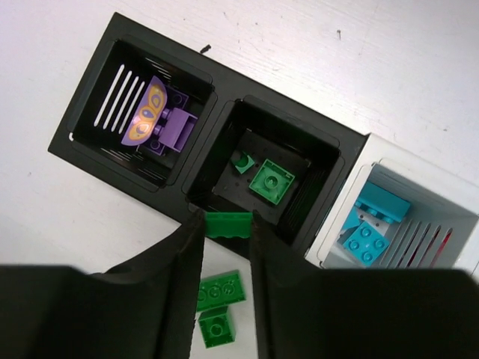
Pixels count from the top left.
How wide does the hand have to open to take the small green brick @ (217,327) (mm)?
Probably around 34 millimetres.
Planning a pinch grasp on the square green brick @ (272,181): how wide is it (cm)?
The square green brick @ (272,181): about 3.2 centimetres.
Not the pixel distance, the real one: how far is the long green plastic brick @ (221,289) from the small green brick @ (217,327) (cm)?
That's roughly 3.8 centimetres.
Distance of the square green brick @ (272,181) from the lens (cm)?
Close to 28.3 centimetres.
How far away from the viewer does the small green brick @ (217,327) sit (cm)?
Close to 30.8 centimetres.
